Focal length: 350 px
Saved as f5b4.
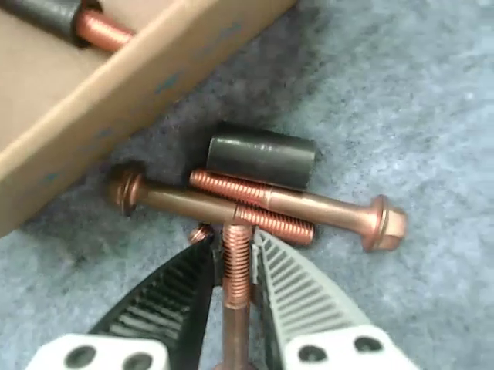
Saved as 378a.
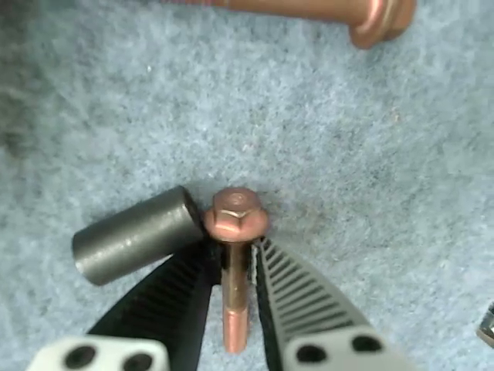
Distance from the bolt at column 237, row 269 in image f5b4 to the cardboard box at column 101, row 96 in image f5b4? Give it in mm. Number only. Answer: 70
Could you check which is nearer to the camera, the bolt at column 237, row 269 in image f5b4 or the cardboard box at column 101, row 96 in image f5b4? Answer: cardboard box
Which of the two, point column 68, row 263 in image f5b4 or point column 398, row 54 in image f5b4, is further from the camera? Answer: point column 68, row 263 in image f5b4
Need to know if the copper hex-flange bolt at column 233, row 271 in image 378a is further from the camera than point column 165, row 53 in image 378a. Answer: Yes.
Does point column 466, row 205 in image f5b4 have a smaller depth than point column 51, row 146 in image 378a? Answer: No.
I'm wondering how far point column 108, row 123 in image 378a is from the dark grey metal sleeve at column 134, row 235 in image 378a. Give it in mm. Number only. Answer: 31
